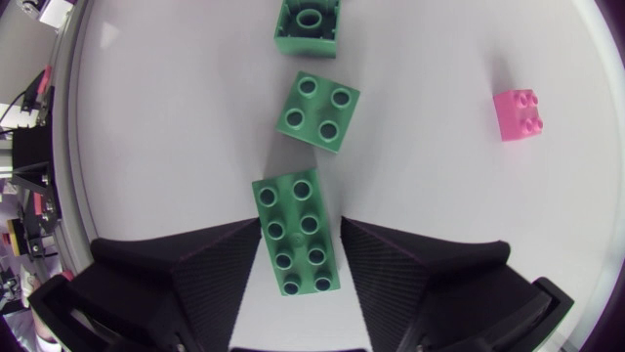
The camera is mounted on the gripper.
[request] What does the square green brick at 317,110 measure across? A rough figure will do. Say it as you would aloud.
[reply] three centimetres
[request] How far are the long green brick at 298,244 and the square green brick at 317,110 from each other? A rough figure will do. Say it as you would aloud.
[reply] six centimetres
